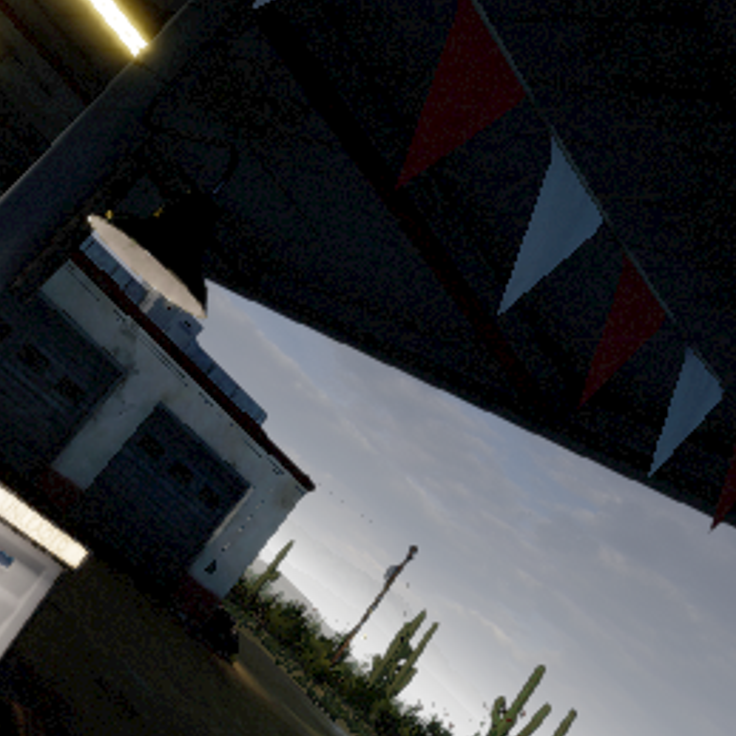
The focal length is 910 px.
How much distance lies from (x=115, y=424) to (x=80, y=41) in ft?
40.9

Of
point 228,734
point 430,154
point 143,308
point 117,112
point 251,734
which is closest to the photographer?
point 430,154

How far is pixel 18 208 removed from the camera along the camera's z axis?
349 cm

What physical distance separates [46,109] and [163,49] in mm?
6323

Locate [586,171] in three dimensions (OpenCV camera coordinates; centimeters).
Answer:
(91, -87, 402)

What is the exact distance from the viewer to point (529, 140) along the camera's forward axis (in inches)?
160

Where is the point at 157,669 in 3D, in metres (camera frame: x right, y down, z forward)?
(-3.26, 4.44, 14.16)

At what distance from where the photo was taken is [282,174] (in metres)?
6.35

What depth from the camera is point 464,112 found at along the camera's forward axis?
76.8 inches

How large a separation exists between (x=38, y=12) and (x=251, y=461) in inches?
597

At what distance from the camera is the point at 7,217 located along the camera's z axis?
3474 millimetres

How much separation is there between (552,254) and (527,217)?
2.42 meters

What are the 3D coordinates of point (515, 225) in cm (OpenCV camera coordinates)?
(74, -77, 484)

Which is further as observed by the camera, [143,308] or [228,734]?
[143,308]

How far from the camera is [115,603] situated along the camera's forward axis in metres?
16.1

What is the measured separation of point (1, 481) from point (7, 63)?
6575 millimetres

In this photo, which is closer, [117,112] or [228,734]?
[117,112]

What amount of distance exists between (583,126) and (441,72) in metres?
2.04

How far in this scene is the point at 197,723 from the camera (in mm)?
13037

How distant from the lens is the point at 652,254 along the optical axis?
428 cm

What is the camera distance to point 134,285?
61.8 feet

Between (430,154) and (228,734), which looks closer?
(430,154)

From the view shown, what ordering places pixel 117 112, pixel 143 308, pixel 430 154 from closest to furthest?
1. pixel 430 154
2. pixel 117 112
3. pixel 143 308
